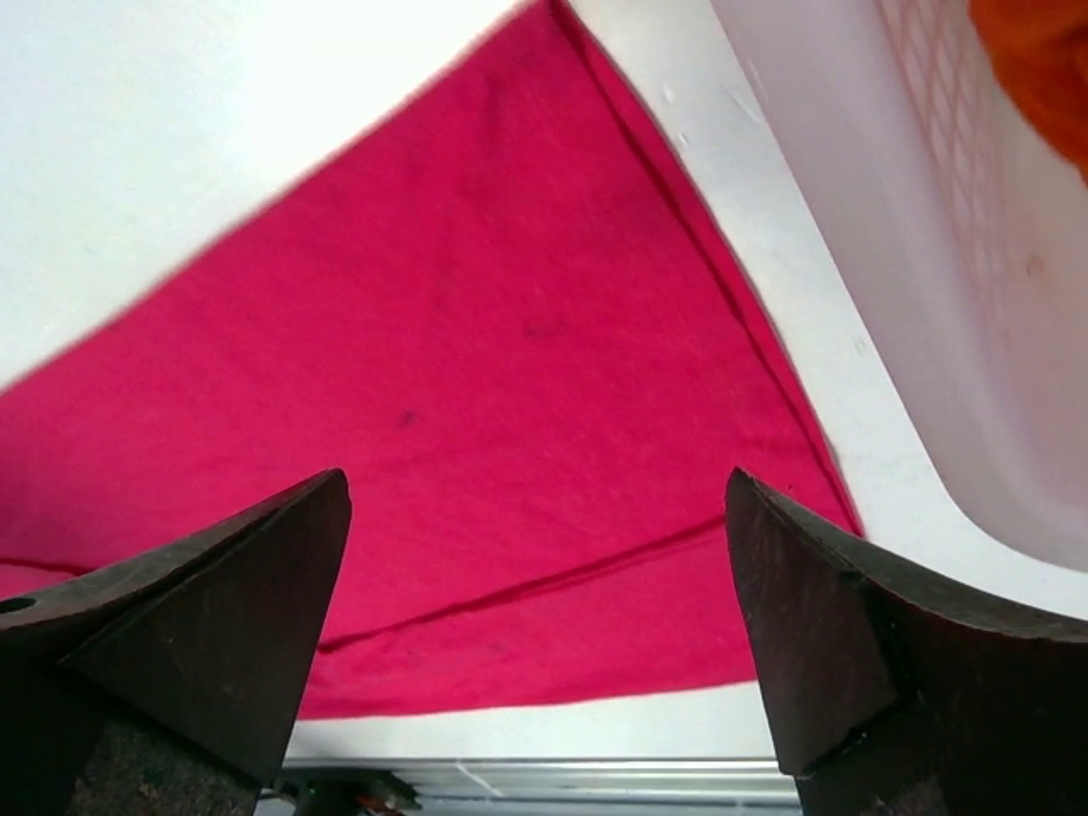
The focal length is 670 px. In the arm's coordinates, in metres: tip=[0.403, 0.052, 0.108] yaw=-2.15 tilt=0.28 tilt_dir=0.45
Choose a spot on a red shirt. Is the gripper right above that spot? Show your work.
Red shirt: pixel (476, 340)
Spot straight below the gripper: (614, 270)
Error right in the picture ≈ -0.050 m
Error up in the picture ≈ -0.036 m
Picture right, in the arm's axes = (cos(yaw), sin(yaw)) = (cos(-2.15), sin(-2.15)) = (-0.547, -0.837)
Picture up, in the arm's axes = (-sin(yaw), cos(yaw)) = (0.837, -0.547)
Move = error right · picture right + error up · picture up = -0.050 · (-0.547, -0.837) + (-0.036) · (0.837, -0.547) = (-0.003, 0.062) m
New position = tip + move = (0.403, 0.052) + (-0.003, 0.062) = (0.400, 0.114) m
Distance to move = √((-0.003)² + 0.062²) = 0.062 m
Lined up (within 0.02 m)? 0.062 ≥ 0.02, so no
